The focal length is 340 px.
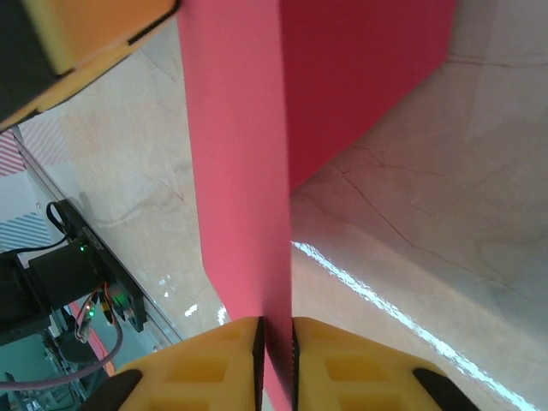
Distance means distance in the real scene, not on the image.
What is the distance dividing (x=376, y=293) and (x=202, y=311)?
0.154 m

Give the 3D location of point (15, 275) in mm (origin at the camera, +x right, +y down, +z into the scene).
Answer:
(-251, 68, 329)

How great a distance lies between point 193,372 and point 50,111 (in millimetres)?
362

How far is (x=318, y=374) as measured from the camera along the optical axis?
0.200 ft

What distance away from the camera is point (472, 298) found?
0.303 ft

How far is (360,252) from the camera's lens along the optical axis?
4.52 inches

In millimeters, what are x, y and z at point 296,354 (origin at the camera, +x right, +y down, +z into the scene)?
(6, 33, 74)

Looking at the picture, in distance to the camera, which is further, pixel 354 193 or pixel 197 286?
pixel 197 286

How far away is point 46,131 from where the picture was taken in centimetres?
37.9

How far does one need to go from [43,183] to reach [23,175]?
0.356 ft

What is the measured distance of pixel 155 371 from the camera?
0.206ft

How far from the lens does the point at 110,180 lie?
0.904ft

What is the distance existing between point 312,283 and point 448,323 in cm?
5.3

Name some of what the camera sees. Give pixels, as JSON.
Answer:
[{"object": "paper", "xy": [241, 171]}]

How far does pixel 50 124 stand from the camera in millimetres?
355

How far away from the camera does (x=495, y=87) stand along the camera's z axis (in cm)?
7.1

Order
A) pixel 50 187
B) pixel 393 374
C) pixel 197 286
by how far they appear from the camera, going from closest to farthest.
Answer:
pixel 393 374 → pixel 197 286 → pixel 50 187

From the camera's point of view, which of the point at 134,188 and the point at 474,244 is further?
the point at 134,188
